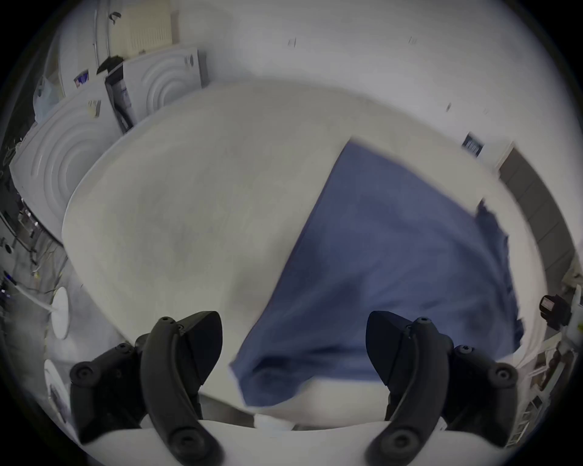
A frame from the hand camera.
Input: Range to the spot at pixel [151, 204]? (in mm) Answer in a sentence.
Output: The camera is separated from the spot at pixel [151, 204] by 223mm.
Input: What's the camera's distance to the spot at pixel [264, 374]? (in mm) Answer in a sentence.
Output: The z-distance from the camera to the spot at pixel [264, 374] is 133mm.
Input: Which is at a greater distance from the camera, the spot at pixel [280, 382] or the spot at pixel [386, 315]? Answer in a sentence.
Output: Ranking the spot at pixel [280, 382] and the spot at pixel [386, 315] by depth, the farther comes out as the spot at pixel [280, 382].
